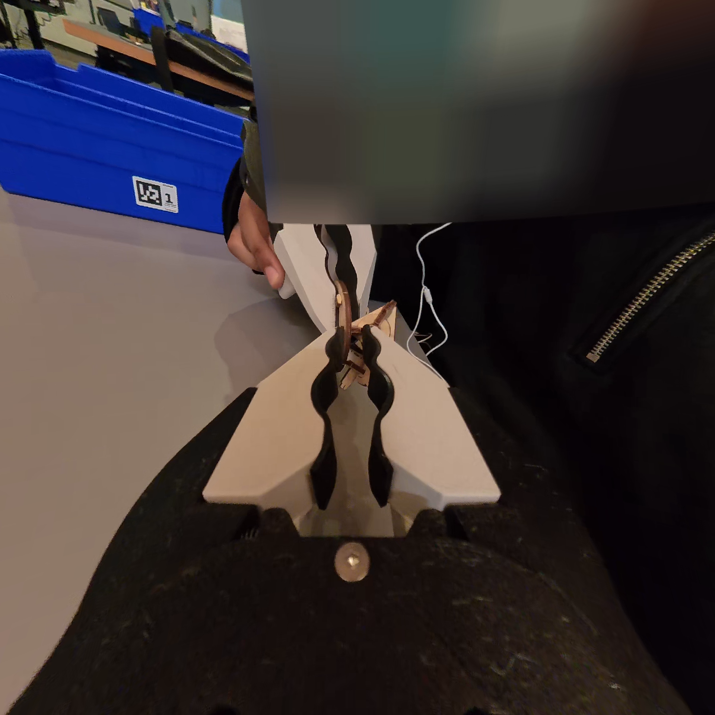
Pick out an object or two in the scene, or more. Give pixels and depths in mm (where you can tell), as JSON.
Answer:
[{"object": "blue bin", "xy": [116, 147], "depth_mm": 292}, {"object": "white cable", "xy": [429, 301]}, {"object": "round wooden disc", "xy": [343, 309], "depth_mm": 154}, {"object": "grey table", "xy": [116, 348], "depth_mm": 210}]

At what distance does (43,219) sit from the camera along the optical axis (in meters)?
0.29

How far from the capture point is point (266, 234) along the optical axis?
0.19 metres

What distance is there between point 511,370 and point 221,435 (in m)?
0.24

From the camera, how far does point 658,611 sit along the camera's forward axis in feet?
0.55

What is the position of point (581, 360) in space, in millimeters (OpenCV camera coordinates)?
(144, 2, 194)

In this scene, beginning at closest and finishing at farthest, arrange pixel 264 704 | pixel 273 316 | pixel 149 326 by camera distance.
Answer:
pixel 264 704, pixel 149 326, pixel 273 316

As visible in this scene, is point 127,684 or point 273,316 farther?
point 273,316

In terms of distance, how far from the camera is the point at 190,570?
49 mm

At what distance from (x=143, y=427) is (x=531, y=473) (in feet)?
0.65

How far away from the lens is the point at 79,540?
13.2 centimetres

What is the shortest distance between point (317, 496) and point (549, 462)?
0.21 m

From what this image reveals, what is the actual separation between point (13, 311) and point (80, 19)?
19.372 feet

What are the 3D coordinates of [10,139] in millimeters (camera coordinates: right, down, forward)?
(-313, -197, 271)

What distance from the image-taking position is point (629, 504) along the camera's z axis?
0.578 ft

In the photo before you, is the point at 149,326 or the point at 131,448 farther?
the point at 149,326

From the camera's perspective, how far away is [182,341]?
0.764 ft

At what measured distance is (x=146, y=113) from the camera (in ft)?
1.36
